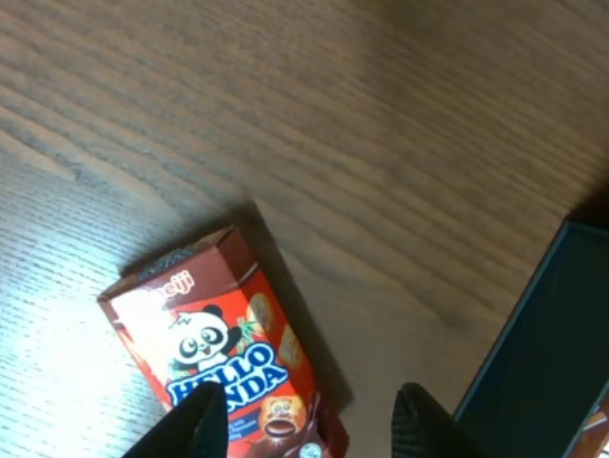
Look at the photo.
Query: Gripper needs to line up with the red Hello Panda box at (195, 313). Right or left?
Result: left
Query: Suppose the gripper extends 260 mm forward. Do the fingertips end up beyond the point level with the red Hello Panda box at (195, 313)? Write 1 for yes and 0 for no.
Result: 1
